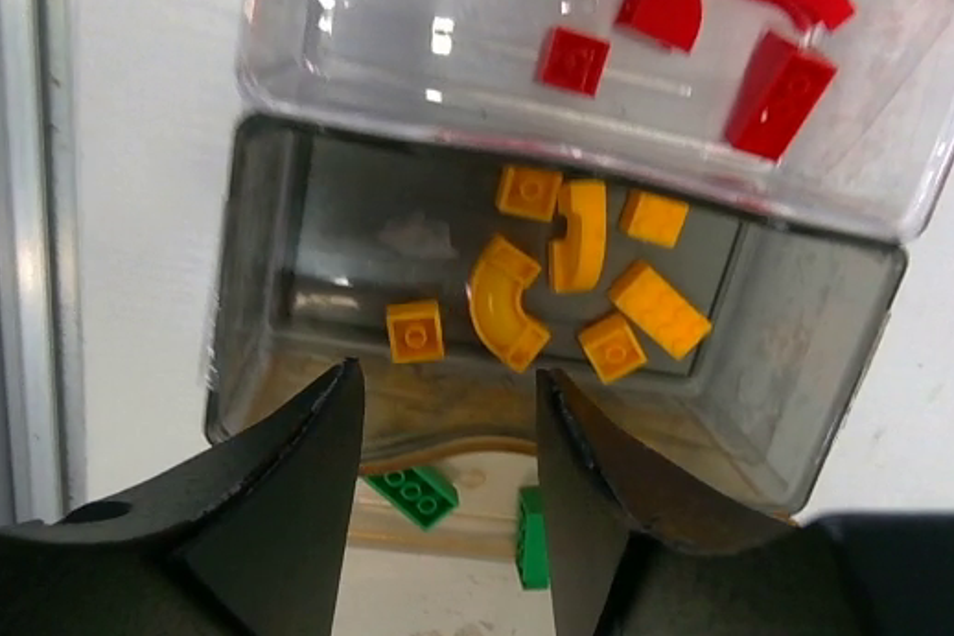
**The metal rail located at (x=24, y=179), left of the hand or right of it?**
Left

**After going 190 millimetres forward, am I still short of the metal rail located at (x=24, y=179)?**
No

